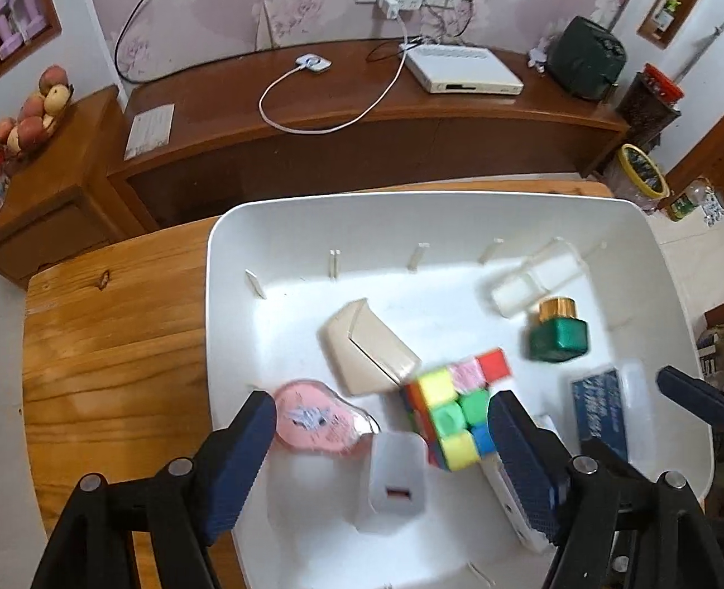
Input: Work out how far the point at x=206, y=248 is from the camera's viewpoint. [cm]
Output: ~24.6 cm.
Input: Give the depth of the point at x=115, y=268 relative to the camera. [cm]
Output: ~23.2 cm.
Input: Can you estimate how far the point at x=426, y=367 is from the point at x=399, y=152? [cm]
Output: ~82.7 cm.
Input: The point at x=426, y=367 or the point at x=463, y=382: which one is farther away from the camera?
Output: The point at x=426, y=367.
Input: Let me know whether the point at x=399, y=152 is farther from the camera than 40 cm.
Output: Yes.
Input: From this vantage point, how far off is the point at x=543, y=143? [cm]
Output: ~100.3 cm.
